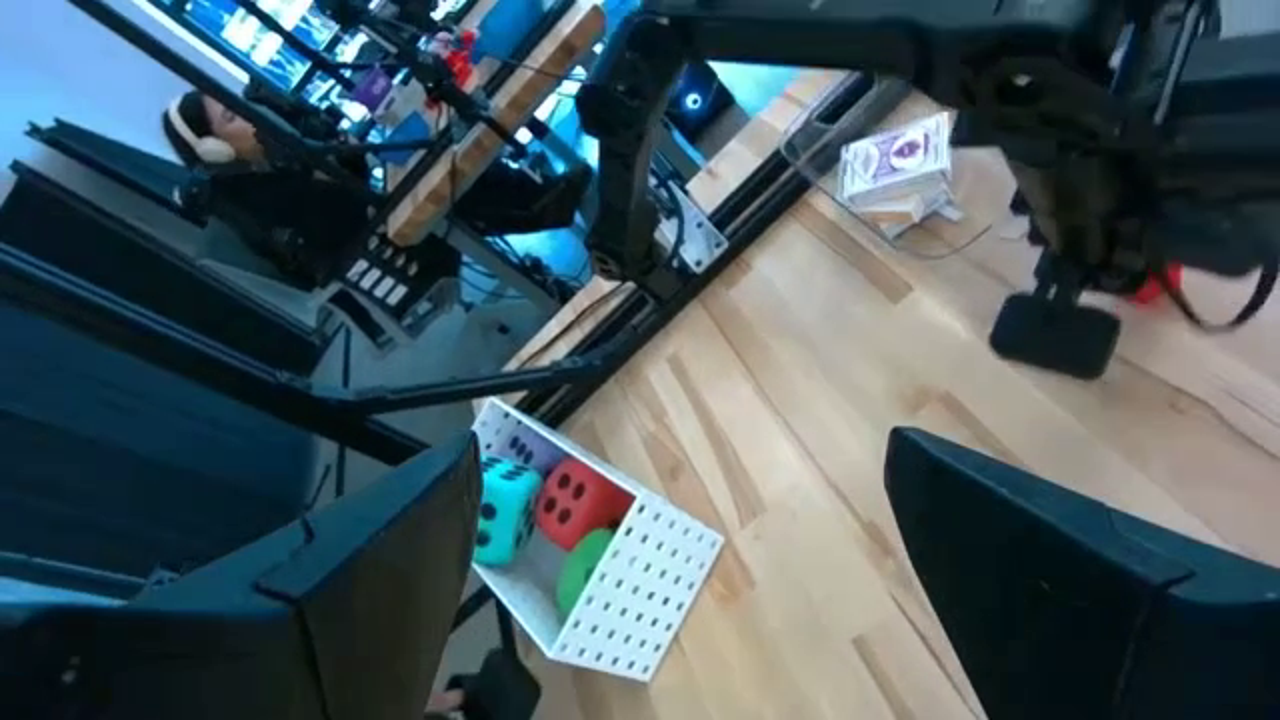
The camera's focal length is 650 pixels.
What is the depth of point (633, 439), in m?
0.725
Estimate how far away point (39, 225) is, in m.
3.117
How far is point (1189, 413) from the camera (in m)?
0.403
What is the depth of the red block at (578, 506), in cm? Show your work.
Physical size ~ 7.6 cm
Edges: (554, 543), (599, 476)
Apparent size = sqrt((599 - 554)**2 + (543 - 476)**2) = 81 px
Distance = focal length * physical size / apparent size = 650 * 7.6 / 81 = 61.0 cm
